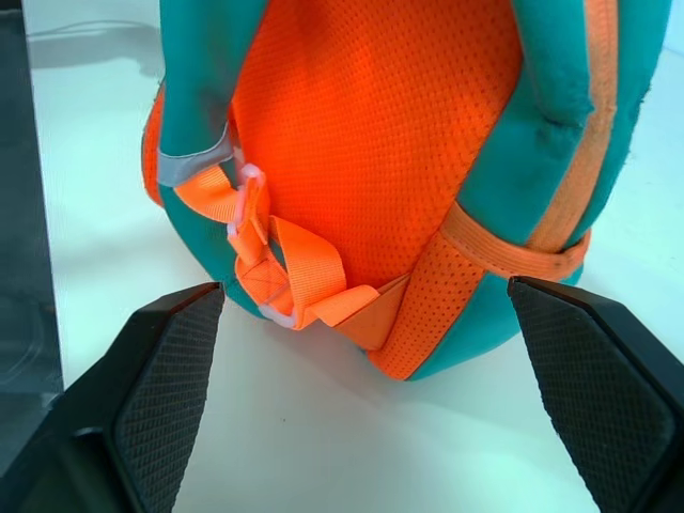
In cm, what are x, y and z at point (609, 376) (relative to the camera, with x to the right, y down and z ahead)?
(4.4, 1.9, 6.7)

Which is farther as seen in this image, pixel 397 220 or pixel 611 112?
pixel 397 220

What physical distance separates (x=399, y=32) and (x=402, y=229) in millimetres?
57

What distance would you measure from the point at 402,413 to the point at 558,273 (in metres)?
0.110

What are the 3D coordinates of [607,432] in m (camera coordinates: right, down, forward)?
(0.044, 0.028, 0.067)

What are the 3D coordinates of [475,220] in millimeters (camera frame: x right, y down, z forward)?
(39, -10, 119)

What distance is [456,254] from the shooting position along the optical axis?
124 millimetres

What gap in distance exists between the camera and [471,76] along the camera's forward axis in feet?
0.347

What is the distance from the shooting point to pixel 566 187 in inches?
4.05

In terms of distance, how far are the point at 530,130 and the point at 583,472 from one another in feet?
0.239

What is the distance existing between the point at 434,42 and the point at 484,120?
0.080ft

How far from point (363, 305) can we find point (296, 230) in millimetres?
41

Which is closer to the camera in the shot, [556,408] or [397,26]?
[556,408]

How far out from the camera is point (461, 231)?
12.2cm

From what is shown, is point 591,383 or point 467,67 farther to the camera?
point 467,67

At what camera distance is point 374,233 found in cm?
14.7

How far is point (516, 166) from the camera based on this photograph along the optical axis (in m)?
0.105

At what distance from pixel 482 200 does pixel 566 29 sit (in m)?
0.045

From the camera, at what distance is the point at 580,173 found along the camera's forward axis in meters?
0.101

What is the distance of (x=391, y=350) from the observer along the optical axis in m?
0.160

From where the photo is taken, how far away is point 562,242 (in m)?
0.115
